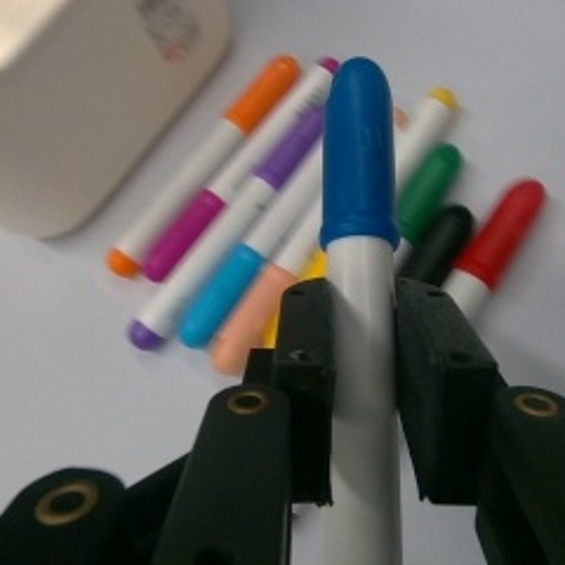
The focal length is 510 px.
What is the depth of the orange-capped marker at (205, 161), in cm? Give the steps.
Physical size ≈ 13.6 cm
Endpoints: (114, 272), (293, 57)
Apparent size = √((293 − 114)² + (272 − 57)²) = 280 px
Distance = focal length × physical size / apparent size = 510 × 13.6 / 280 = 24.8 cm
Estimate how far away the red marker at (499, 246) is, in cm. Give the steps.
Physical size ≈ 1.5 cm
Endpoints: (479, 231), (511, 255)
Apparent size = √((511 − 479)² + (255 − 231)²) = 40 px
Distance = focal length × physical size / apparent size = 510 × 1.5 / 40 = 19.1 cm
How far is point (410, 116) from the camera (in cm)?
23.9
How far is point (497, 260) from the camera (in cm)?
18.9
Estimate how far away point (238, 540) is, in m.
0.047
